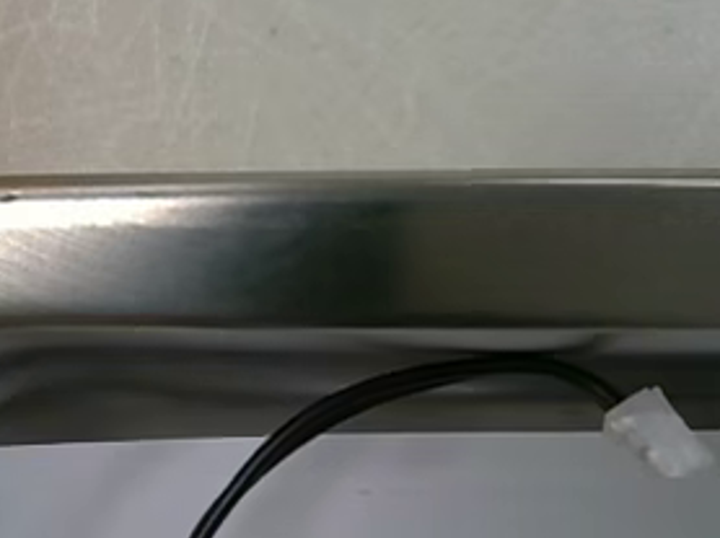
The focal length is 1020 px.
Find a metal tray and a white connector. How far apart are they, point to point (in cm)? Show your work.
Metal tray: pixel (293, 244), depth ≈ 8.1 cm
White connector: pixel (651, 433), depth ≈ 11.2 cm
Offset in the image plane ≈ 4.5 cm
Depth offset = 11.2 - 8.1 = 3.1 cm
Straight-line distance = sqrt(offset in the image plane^2 + depth offset^2) = sqrt(4.5^2 + 3.1^2) = 5.5 cm
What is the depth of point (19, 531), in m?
0.12
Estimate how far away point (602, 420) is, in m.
0.11
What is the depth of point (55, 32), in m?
0.11
